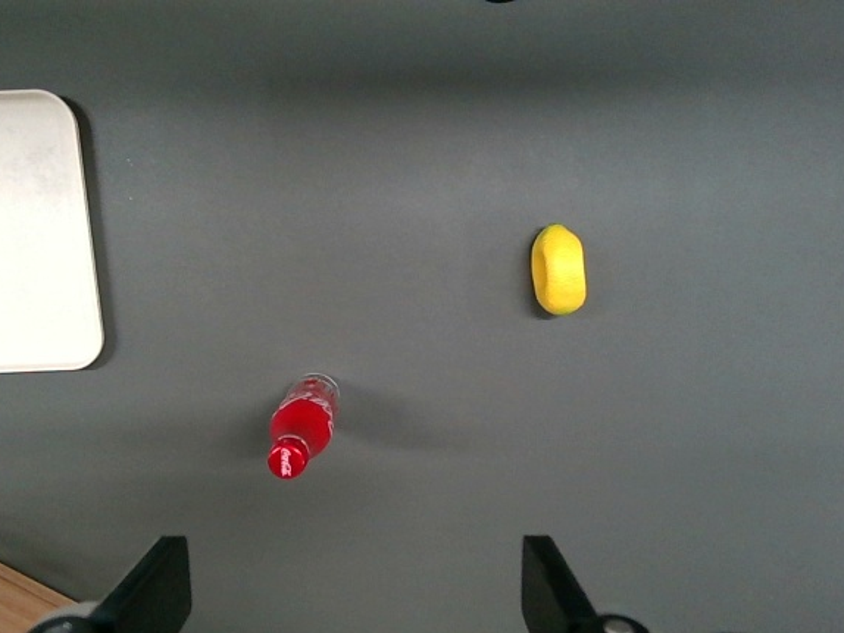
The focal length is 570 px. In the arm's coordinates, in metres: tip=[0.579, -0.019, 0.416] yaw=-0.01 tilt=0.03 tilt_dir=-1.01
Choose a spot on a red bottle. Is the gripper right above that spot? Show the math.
Red bottle: pixel (300, 425)
Spot straight below the gripper: (371, 342)
Gap right in the image ~ -0.056 m
Gap up in the image ~ -0.048 m
Image right, in the arm's axes = (cos(yaw), sin(yaw)) = (cos(-0.01), sin(-0.01)) = (1.000, -0.010)
Image up, in the arm's axes = (-sin(yaw), cos(yaw)) = (0.010, 1.000)
Move = gap right * image right + gap up * image up = -0.056 * (1.000, -0.010) + (-0.048) * (0.010, 1.000) = (-0.056, -0.047) m
Goal = tip + move = (0.579, -0.019) + (-0.056, -0.047) = (0.523, -0.066) m
Distance to move = sqrt((-0.056)**2 + (-0.047)**2) = 0.073 m
Lined up (within 0.02 m)? 0.073 >= 0.02, so no
